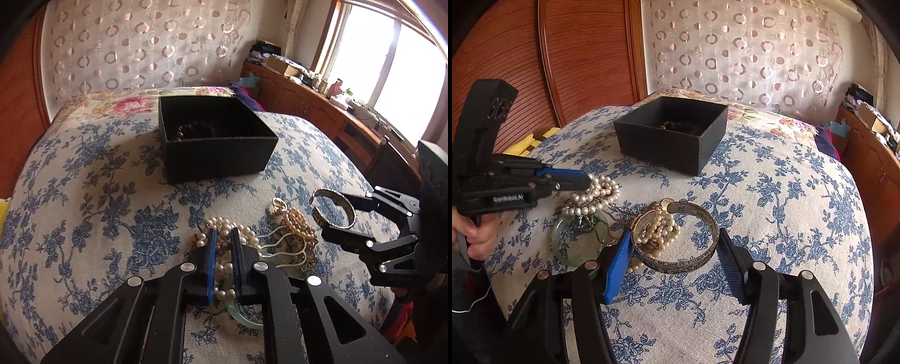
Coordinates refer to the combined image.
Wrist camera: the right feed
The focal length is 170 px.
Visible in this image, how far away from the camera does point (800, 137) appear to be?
0.864m

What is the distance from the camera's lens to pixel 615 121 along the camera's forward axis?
216 mm

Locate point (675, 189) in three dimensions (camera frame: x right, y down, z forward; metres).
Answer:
(0.000, 0.001, 0.202)

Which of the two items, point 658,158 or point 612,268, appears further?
point 658,158

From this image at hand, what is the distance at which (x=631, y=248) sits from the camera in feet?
0.355

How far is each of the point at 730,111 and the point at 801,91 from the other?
116.3 centimetres

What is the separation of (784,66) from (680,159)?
6.601ft

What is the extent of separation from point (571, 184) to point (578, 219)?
4.4 cm

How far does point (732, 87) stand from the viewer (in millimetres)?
1691

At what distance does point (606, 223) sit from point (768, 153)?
0.846 ft

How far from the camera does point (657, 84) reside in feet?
6.712

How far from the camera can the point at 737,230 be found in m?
0.161

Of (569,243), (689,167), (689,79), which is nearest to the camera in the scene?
(569,243)

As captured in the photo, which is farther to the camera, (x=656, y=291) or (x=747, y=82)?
(x=747, y=82)

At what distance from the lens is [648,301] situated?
11.8 cm

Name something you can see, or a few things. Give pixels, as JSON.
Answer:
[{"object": "silver engraved cuff bracelet", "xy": [676, 263]}]

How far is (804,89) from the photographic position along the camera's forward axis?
4.121 feet

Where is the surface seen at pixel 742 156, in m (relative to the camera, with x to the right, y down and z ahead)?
(0.102, -0.049, 0.244)
